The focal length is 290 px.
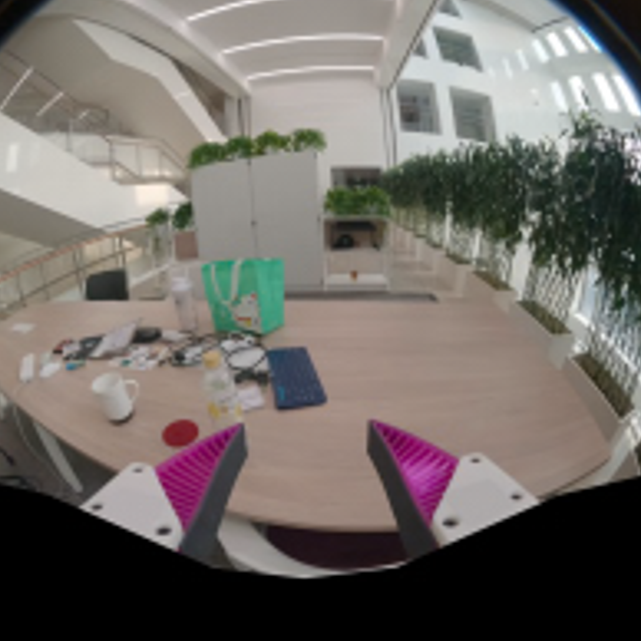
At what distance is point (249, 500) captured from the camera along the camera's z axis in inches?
16.34

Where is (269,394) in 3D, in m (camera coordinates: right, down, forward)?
(-0.126, 0.186, 0.699)

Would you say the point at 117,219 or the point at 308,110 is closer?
the point at 117,219

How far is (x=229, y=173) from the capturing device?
116.18 inches

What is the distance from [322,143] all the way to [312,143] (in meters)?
0.114

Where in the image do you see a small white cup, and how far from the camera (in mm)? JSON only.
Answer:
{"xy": [117, 398], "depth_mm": 539}

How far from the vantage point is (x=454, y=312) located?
112.7 cm

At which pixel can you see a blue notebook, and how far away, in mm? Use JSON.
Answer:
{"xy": [295, 378], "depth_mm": 747}

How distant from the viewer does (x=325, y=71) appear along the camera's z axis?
243.68 inches

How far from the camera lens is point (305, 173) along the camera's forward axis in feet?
9.608

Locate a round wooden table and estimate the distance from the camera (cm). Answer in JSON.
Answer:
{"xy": [431, 371], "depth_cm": 75.5}

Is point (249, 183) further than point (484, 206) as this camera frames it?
Yes

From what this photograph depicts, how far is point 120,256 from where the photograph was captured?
14.998 ft

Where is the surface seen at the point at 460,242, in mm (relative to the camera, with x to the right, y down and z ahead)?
(1898, -1027, 3462)

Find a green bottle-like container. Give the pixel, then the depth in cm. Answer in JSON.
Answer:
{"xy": [219, 384], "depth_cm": 45.6}

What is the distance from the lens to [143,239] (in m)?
4.950

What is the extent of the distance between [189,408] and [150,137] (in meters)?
7.073

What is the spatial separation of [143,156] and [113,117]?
1.742 m

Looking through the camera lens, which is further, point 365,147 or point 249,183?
point 365,147

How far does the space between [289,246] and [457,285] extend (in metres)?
2.119

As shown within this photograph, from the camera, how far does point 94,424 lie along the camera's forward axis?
53.4cm
